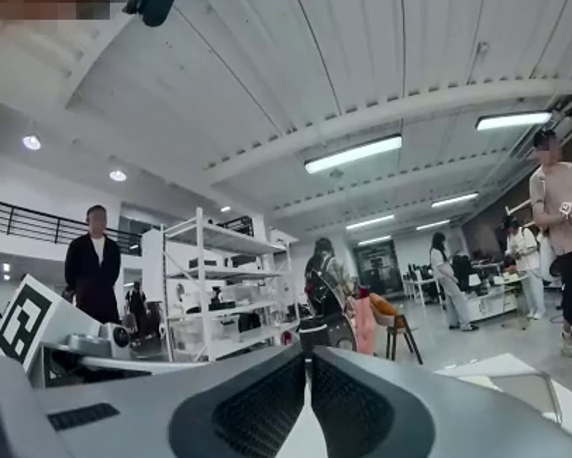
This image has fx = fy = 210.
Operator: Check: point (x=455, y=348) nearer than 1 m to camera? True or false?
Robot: False
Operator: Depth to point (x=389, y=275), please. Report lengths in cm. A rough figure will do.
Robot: Roughly 497 cm.
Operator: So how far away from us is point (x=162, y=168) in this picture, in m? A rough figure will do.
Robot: Somewhere near 2.49 m.
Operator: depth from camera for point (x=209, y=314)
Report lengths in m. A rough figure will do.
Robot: About 1.82 m from the camera.
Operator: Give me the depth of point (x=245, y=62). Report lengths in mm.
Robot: It's 1609 mm away.
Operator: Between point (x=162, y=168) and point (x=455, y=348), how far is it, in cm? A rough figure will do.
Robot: approx 430 cm
